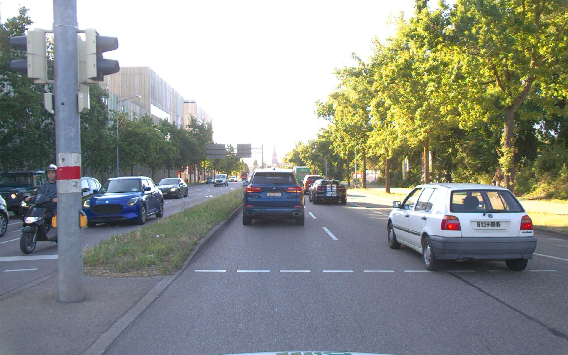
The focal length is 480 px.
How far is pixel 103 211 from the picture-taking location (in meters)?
13.8

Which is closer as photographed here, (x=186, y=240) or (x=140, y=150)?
(x=186, y=240)

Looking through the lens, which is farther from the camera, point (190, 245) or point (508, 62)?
point (508, 62)

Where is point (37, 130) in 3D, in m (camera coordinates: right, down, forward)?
(-17.98, -3.01, 34.16)

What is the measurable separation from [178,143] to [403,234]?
7069 cm

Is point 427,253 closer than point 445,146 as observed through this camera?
Yes

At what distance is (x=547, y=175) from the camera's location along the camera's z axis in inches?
1094

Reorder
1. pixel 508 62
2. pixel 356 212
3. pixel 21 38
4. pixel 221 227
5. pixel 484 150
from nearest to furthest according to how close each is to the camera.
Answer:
pixel 21 38
pixel 221 227
pixel 508 62
pixel 356 212
pixel 484 150

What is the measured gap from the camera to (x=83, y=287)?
5.76 meters

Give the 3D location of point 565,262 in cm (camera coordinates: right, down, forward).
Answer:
(502, 151, 865)

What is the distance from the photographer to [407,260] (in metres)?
8.92

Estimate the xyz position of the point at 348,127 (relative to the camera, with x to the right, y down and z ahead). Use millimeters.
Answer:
(5651, -4263, 44857)

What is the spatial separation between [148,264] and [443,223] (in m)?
4.67

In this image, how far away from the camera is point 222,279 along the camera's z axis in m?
7.19

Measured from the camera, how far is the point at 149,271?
24.0ft

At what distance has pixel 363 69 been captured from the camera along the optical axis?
27360mm

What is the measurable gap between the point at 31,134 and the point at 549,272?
1554 inches

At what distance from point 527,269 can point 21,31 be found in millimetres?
7748

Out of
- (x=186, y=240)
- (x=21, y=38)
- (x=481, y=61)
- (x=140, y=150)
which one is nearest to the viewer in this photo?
(x=21, y=38)

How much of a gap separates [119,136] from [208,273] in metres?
51.9

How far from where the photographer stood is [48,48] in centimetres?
575

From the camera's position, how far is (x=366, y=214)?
1950 cm

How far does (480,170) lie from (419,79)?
1687 cm
